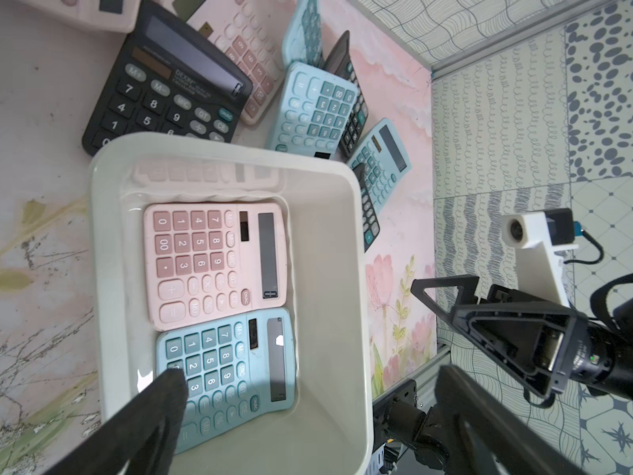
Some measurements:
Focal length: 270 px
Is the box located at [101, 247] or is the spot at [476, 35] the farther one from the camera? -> spot at [476, 35]
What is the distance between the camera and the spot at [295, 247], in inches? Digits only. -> 13.5
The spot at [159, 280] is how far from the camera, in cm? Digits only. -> 27.4
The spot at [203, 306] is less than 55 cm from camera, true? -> Yes
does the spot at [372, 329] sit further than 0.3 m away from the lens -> Yes
